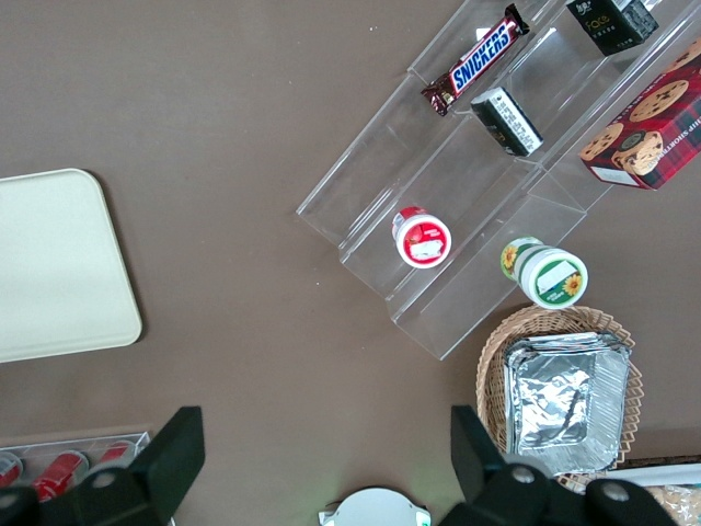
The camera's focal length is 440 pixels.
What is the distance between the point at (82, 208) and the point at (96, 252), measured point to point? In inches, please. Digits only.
2.4
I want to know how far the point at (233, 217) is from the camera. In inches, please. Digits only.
23.0
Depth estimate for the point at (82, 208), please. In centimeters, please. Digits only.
56.9
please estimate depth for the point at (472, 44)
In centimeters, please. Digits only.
52.2
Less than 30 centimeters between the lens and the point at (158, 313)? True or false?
false
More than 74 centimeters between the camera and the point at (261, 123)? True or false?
false
